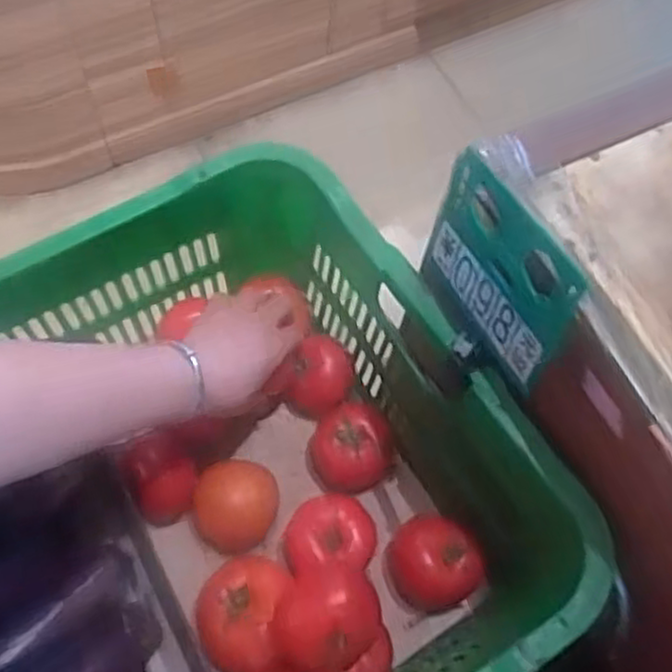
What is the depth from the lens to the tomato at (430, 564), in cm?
58.5
